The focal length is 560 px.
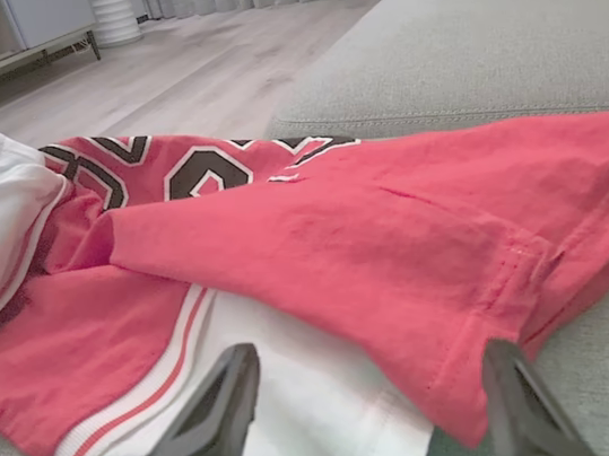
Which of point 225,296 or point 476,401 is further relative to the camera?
point 225,296

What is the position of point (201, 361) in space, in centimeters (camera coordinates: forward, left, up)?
(18.9, 3.5, -4.5)

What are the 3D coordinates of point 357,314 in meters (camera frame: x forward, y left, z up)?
(0.147, -0.014, -0.023)

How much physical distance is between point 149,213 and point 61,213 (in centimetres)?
7.0

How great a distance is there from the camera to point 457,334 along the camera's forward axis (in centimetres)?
14.7

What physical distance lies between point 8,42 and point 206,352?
2833mm

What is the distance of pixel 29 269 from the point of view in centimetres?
25.5

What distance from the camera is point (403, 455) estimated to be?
0.12 meters

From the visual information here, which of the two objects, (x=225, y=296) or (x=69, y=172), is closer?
(x=225, y=296)

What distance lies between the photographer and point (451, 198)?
0.19 meters

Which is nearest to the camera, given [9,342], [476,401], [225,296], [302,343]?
[476,401]

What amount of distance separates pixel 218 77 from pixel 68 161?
6.907 ft

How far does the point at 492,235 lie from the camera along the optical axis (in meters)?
0.17

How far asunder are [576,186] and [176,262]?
0.15 meters

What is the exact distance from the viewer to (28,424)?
0.19 m

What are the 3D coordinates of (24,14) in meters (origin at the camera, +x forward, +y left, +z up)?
(2.614, 1.175, 0.891)

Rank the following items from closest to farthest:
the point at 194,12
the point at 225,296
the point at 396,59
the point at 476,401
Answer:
the point at 476,401, the point at 225,296, the point at 396,59, the point at 194,12

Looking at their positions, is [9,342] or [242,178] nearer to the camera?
[9,342]

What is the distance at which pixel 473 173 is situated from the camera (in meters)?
0.21

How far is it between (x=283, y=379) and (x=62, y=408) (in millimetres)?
89

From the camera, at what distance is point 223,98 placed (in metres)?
2.02

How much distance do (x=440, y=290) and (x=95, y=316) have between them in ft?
0.45

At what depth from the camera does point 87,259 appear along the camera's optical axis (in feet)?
0.78
